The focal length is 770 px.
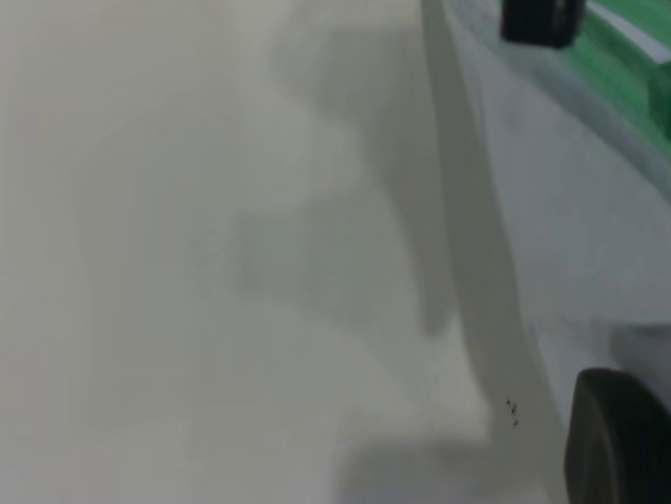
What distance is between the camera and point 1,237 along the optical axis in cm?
27.6

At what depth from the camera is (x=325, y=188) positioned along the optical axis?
261 millimetres

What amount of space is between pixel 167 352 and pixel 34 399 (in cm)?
4.7

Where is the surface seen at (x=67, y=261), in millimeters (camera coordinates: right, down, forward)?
(-93, 3, 270)

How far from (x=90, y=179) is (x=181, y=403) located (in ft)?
0.285

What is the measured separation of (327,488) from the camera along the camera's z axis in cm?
23.7

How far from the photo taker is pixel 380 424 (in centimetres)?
23.8

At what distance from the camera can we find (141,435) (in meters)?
0.251

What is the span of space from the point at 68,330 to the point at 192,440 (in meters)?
0.059

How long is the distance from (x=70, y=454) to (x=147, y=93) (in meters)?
0.128

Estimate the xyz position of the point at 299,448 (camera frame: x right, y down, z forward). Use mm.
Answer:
(-11, 61, 241)

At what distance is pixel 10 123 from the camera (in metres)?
0.286

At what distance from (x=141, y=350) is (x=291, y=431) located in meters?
0.058

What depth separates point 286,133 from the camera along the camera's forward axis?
10.56 inches

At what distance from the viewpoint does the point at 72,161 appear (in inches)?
10.97

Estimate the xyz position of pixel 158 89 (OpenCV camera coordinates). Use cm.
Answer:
(-6.4, -5.9, 28.0)

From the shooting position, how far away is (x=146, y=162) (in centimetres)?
27.4
